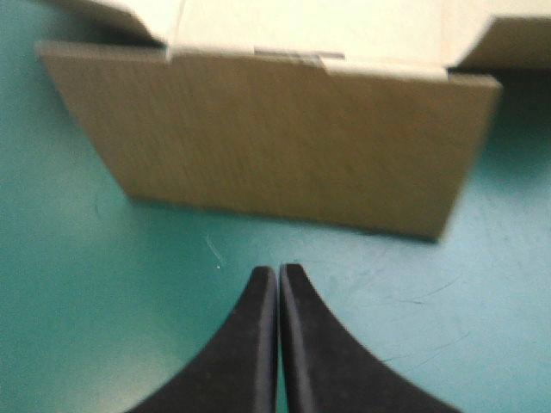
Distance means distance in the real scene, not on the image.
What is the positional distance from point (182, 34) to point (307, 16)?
85 millimetres

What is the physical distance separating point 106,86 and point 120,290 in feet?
0.375

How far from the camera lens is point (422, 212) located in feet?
0.690

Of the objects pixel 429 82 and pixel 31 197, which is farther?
pixel 31 197

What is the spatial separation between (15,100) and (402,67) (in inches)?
9.95

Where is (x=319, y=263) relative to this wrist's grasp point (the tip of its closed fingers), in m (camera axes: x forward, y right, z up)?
(0.108, 0.024, -0.010)

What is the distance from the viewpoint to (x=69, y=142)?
27.2 centimetres

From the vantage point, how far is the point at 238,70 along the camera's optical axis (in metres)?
0.160

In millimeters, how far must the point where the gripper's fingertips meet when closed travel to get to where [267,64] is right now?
84

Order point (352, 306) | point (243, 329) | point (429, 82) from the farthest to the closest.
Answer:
point (352, 306)
point (429, 82)
point (243, 329)

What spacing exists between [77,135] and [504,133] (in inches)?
10.09

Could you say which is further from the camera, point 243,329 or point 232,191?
point 232,191

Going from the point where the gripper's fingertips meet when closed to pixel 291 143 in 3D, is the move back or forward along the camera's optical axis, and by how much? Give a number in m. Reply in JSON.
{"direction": "forward", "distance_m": 0.068}

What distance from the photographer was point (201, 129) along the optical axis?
192 mm

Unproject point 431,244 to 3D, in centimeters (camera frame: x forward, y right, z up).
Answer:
(22.4, 8.4, -3.1)

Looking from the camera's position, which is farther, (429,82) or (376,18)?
(376,18)

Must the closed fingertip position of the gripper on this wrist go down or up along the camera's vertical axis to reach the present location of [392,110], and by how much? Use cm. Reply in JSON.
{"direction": "up", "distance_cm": 6.0}

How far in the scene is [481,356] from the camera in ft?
0.669

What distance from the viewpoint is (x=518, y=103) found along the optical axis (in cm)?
24.6

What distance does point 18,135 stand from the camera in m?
0.278

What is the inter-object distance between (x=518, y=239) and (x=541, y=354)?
0.055 meters

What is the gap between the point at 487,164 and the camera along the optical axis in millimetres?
236

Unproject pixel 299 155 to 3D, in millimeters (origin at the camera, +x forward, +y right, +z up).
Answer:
(194, 12, 14)

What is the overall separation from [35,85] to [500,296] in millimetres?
308

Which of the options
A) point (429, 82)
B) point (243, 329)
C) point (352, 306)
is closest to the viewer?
point (243, 329)

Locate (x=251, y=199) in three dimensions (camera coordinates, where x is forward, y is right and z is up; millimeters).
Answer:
(231, -11, -8)

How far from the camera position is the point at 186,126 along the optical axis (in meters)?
0.192
